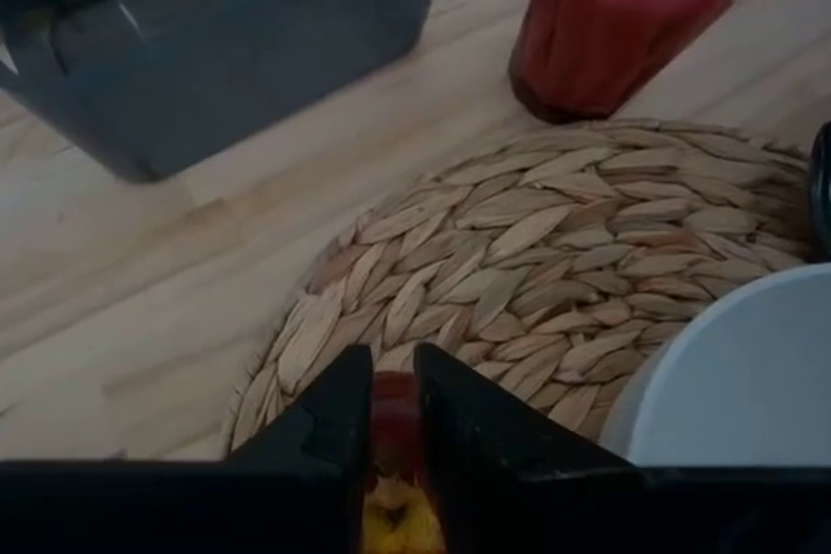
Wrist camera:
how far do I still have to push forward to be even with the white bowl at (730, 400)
Something like 4 cm.
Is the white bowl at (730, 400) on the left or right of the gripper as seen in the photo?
That's right.
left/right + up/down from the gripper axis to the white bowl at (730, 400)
You'd move 11 cm to the right and 3 cm down.
